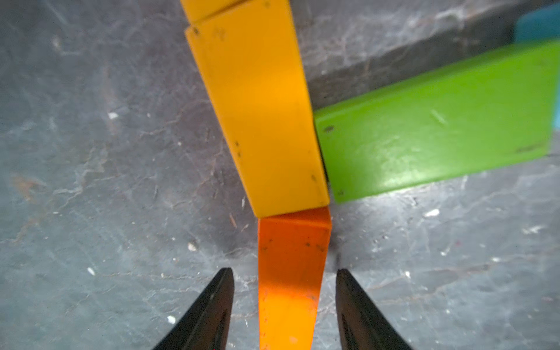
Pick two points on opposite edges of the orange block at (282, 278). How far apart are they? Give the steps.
Real span: about 2.7 cm
Edges: (258, 278), (322, 278)
Apparent span = 322 - 258 = 64 px
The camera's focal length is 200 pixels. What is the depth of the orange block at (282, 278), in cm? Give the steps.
Depth = focal length * real span / apparent span = 200 * 2.7 / 64 = 8.4 cm
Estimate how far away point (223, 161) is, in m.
0.083
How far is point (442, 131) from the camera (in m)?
0.056
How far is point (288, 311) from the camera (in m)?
0.091
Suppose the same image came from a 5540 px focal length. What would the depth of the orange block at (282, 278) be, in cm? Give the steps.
Depth = focal length * real span / apparent span = 5540 * 2.7 / 64 = 233.7 cm
